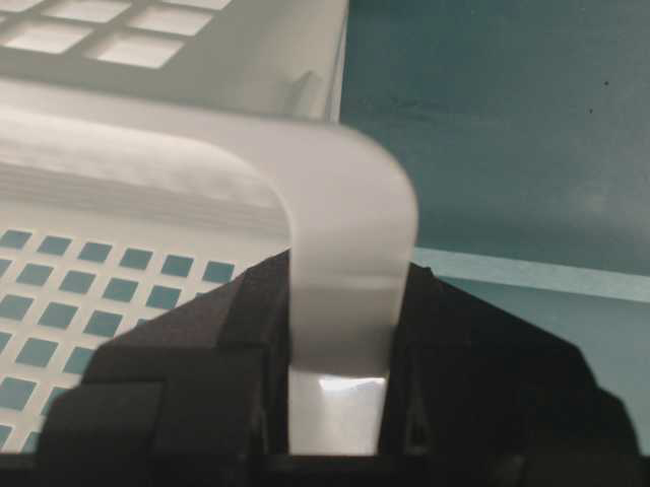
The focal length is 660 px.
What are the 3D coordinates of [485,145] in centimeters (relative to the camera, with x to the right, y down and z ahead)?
(5.9, -3.8, 23.4)

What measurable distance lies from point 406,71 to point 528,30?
0.133 ft

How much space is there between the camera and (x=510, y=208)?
0.25 metres

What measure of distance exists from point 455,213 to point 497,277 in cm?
3.5

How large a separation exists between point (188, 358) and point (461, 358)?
39 millimetres

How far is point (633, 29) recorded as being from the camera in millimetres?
207

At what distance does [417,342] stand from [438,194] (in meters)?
0.15

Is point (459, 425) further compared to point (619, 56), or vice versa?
point (619, 56)

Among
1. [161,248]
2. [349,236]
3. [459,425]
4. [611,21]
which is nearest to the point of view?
[459,425]

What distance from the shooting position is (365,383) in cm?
12.4

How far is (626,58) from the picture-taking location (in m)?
0.21

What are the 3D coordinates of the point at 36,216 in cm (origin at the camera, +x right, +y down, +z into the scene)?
(-11.3, -1.4, 26.2)

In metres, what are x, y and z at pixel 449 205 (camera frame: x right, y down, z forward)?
(0.049, -0.018, 0.250)

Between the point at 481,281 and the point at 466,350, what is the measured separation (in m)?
0.17

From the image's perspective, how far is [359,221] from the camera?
106 mm

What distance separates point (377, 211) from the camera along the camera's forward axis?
0.10 meters

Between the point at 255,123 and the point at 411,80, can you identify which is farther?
the point at 411,80

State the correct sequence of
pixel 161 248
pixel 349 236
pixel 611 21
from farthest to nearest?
pixel 161 248 > pixel 611 21 > pixel 349 236

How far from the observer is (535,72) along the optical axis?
218 mm

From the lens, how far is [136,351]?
0.305 ft

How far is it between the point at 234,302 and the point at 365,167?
3.3 cm

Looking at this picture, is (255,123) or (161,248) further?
(161,248)

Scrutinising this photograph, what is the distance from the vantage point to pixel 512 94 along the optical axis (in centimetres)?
22.3
